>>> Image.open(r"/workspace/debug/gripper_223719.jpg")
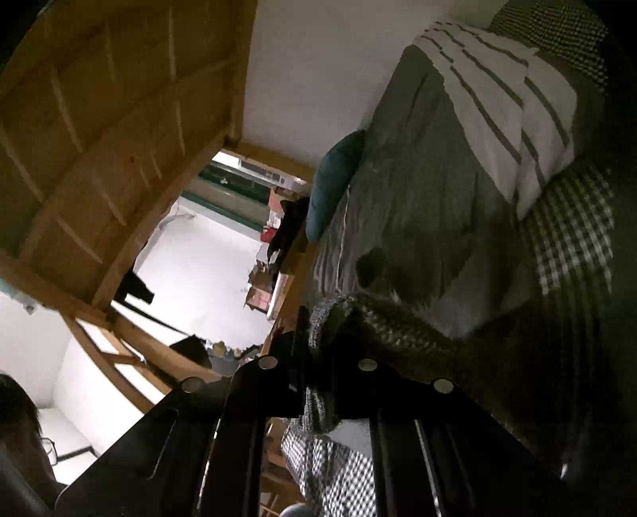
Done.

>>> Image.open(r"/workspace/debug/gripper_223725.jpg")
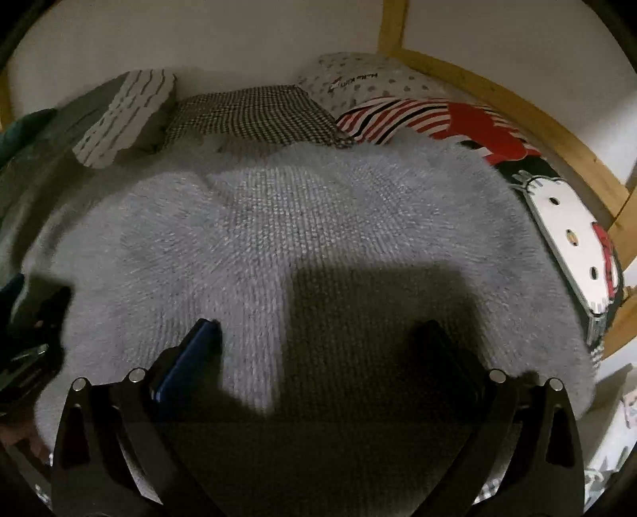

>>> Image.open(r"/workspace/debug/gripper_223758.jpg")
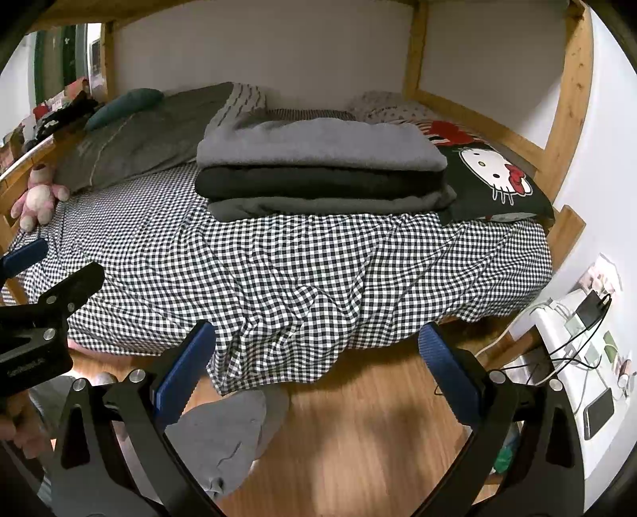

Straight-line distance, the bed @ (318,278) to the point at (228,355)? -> 20.0cm
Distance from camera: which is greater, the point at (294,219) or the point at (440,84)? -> The point at (440,84)
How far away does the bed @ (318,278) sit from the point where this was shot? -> 41.3cm
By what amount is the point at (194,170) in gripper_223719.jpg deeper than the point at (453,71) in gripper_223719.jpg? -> 69.9cm
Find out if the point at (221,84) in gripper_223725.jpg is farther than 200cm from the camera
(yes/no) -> No
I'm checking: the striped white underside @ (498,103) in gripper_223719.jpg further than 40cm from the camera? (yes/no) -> No
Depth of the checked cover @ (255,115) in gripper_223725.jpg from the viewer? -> 57.7cm
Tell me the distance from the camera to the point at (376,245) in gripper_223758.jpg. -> 42.4cm
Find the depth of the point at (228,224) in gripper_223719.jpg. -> 234.5cm
